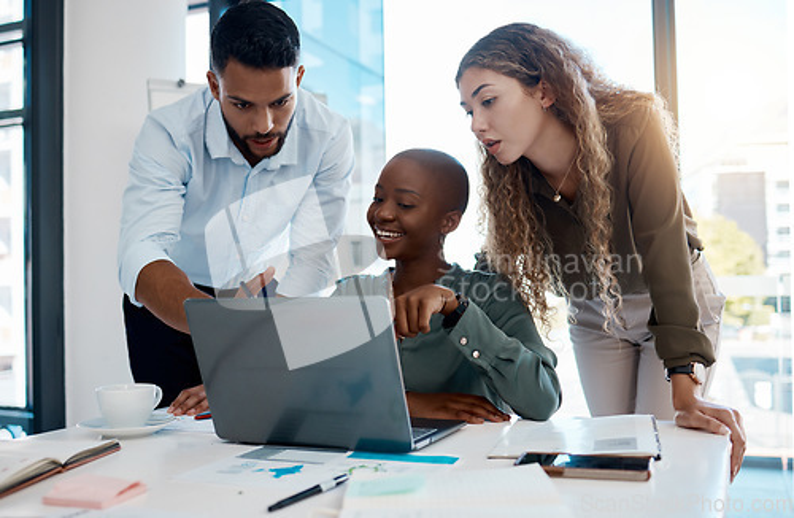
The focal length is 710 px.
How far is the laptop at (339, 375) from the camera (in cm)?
89.6
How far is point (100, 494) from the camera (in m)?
0.719
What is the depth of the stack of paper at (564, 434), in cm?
91.8
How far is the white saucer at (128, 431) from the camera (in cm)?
106.7
